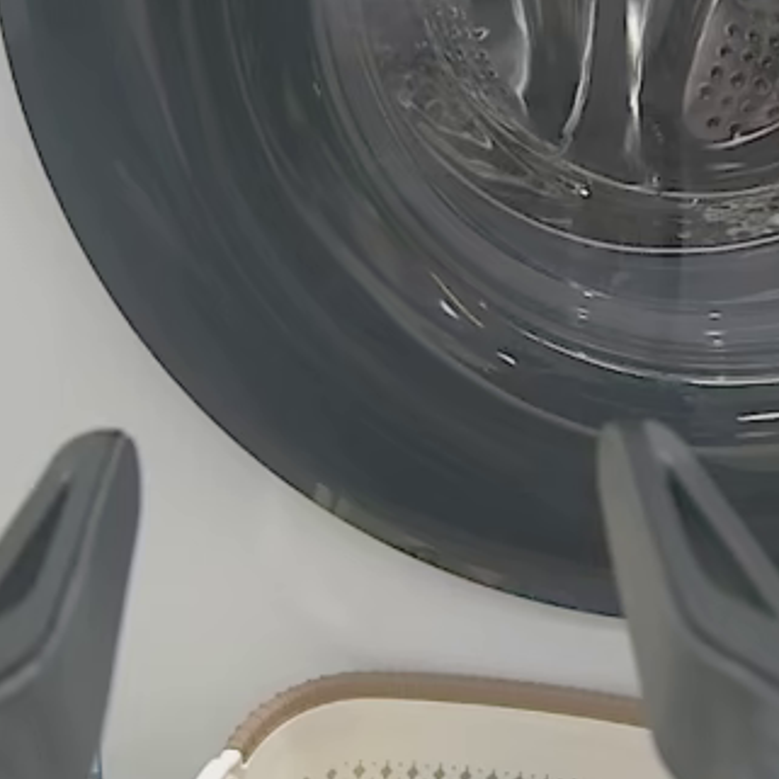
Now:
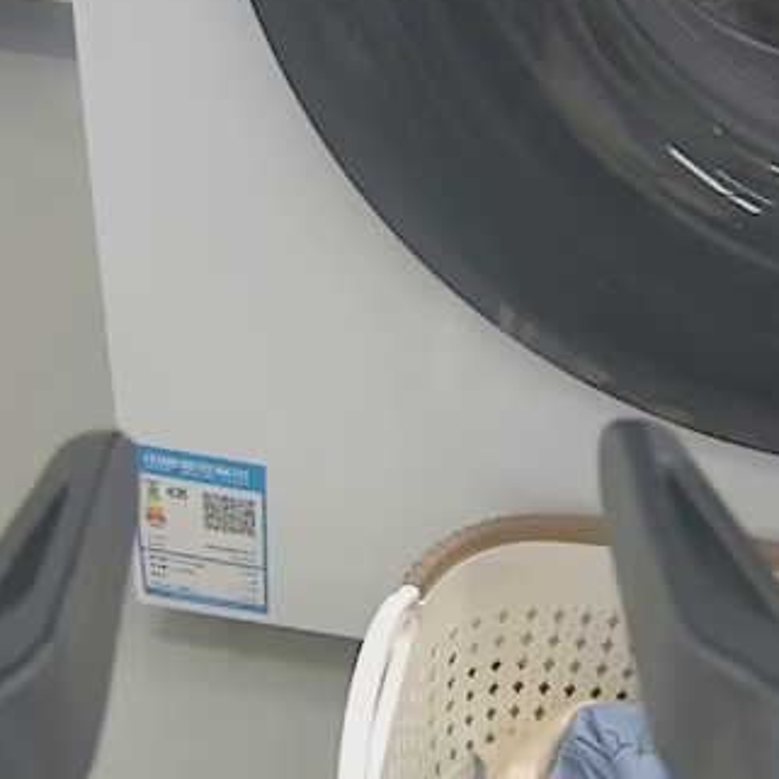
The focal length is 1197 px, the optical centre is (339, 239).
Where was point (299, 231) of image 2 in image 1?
[123, 405]
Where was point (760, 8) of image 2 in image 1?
[542, 194]
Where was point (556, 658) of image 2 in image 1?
out of view
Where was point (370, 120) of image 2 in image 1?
[179, 304]
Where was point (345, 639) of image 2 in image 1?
out of view
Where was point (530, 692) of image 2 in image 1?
out of view
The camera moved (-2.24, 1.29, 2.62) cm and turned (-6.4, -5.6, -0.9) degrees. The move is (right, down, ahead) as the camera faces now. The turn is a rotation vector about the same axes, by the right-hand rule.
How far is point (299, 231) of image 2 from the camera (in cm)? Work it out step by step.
Same point in image 1: (123, 405)
Lens distortion: small
Without the rotation = (123, 405) rotated by (6.4, 5.6, 0.9) degrees = (242, 266)
Shift in x = 242 - 299 = -57 px
Pixels from centre = 242 - 339 = -97 px
Depth = (focal length · move right - pixels from centre · move ahead) / shift = (1197 · (-2.24) - (-97) · 2.62) / (-57) = (-2681.28 - (-254.14)) / (-57) = -2427.14 / (-57) = 42.6 cm
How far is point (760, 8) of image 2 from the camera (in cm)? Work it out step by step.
Same point in image 1: (542, 194)
Lens distortion: small
Without the rotation = (542, 194) rotated by (6.4, 5.6, 0.9) degrees = (670, 61)
Shift in x = 670 - 760 = -90 px
Pixels from centre = 670 - 339 = 331 px
Depth = (focal length · move right - pixels from centre · move ahead) / shift = (1197 · (-2.24) - 331 · 2.62) / (-90) = (-2681.28 - 867.22) / (-90) = -3548.5 / (-90) = 39.4 cm
